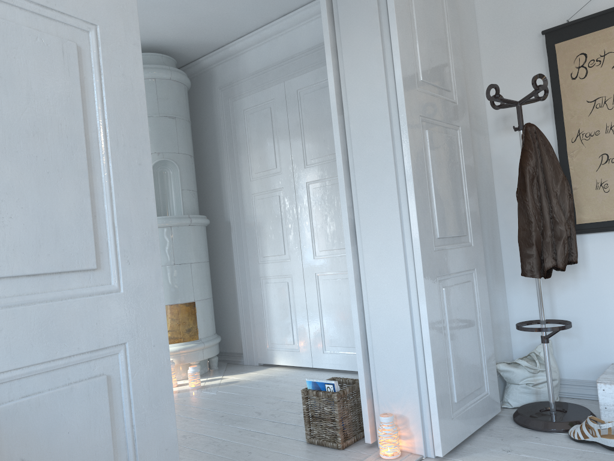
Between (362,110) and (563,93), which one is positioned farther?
(563,93)

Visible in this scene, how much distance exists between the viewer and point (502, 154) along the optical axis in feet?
10.3

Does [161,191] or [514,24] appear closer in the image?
[514,24]

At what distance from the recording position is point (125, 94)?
125cm

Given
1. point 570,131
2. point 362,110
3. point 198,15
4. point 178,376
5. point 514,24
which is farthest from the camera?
point 178,376

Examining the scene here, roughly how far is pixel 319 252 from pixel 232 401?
1292 millimetres

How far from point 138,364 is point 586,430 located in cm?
196

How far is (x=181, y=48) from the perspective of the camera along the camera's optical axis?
462 cm

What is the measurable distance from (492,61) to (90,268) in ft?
9.17

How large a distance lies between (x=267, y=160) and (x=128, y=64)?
3.20 metres

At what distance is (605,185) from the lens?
278 cm

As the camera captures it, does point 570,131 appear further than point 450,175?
Yes

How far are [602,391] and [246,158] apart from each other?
10.5ft

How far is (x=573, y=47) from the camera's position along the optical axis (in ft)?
9.30

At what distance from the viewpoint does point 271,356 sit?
14.9ft

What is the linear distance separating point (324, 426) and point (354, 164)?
1.26m

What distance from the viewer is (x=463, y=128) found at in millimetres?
2706

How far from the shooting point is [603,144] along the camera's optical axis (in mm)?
2769

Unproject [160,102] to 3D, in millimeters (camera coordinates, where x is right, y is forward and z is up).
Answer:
(-1210, 4405, 1137)

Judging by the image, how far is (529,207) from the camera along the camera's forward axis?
2.51 metres

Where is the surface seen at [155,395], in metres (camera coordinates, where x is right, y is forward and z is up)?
(-0.35, 1.24, -0.36)

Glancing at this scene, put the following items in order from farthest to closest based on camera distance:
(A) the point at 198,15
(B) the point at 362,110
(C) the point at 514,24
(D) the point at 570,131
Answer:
(A) the point at 198,15
(C) the point at 514,24
(D) the point at 570,131
(B) the point at 362,110

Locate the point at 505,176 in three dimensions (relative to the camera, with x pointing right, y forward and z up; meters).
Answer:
(1.17, 3.14, 0.37)
